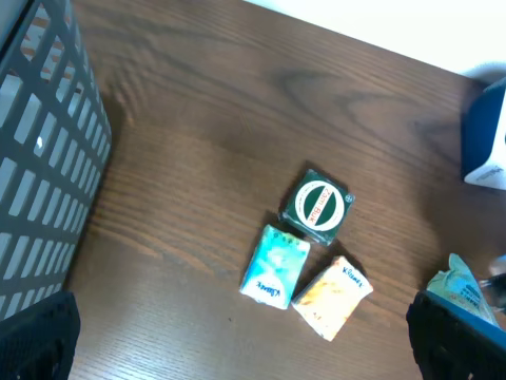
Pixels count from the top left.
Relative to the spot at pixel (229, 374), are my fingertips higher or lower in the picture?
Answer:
higher
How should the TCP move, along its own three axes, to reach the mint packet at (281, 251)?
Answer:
right by 0.043 meters, down by 0.143 meters and forward by 0.223 meters
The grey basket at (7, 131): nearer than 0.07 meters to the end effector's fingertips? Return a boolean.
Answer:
false
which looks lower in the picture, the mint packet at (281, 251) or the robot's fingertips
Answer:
the robot's fingertips
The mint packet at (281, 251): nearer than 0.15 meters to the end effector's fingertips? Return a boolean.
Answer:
false
